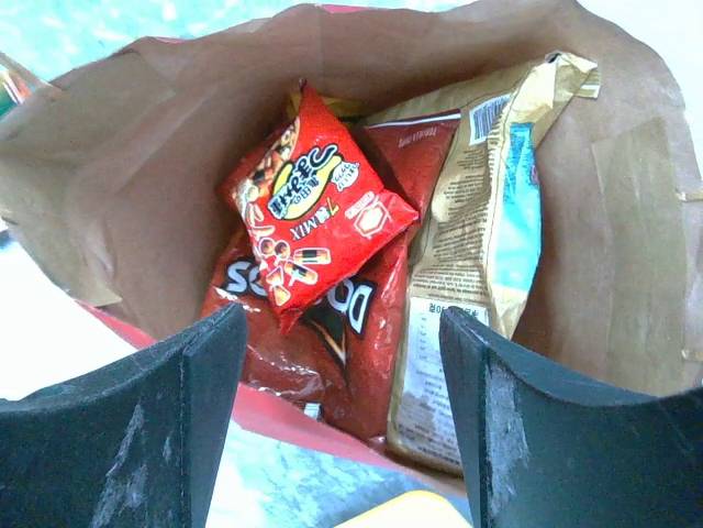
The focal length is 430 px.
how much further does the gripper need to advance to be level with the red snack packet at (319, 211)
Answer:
0.10 meters
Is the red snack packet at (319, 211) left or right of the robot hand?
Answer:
left
